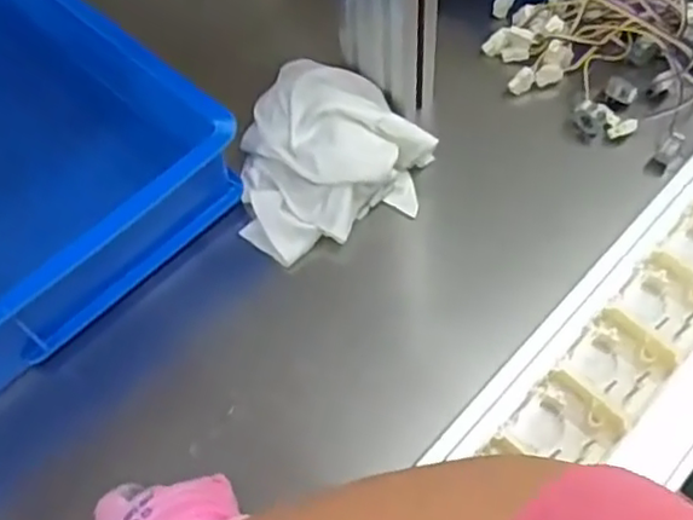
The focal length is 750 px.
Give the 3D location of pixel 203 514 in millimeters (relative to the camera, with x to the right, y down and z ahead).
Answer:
(-76, 136, 408)

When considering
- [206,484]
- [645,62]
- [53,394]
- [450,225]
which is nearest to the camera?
[206,484]

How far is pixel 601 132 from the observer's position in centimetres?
66.3

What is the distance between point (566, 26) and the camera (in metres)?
0.692

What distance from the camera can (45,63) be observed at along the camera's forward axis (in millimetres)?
776

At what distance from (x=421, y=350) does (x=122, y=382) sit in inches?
15.60

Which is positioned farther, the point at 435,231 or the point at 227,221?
the point at 435,231

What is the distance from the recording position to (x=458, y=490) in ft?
1.131

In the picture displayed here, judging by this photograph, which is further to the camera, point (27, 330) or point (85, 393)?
point (85, 393)

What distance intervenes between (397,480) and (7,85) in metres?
0.676

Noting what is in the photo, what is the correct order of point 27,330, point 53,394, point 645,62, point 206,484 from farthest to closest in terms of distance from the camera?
point 645,62, point 53,394, point 27,330, point 206,484

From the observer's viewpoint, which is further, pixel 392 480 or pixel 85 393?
pixel 85 393

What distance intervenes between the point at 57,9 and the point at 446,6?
1.214 feet

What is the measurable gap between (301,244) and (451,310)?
299 mm

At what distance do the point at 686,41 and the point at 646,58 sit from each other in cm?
3.8

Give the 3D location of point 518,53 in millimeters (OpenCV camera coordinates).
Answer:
(164, -197, 714)

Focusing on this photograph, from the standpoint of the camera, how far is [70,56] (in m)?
0.742

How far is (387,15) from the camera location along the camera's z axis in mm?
592

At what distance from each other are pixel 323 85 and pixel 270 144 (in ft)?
0.233

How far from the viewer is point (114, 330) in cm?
61.4

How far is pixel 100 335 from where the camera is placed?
23.99 inches

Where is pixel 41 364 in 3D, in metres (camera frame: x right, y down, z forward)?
(-0.234, 0.080, 0.586)

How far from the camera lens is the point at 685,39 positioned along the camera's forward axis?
67.1cm
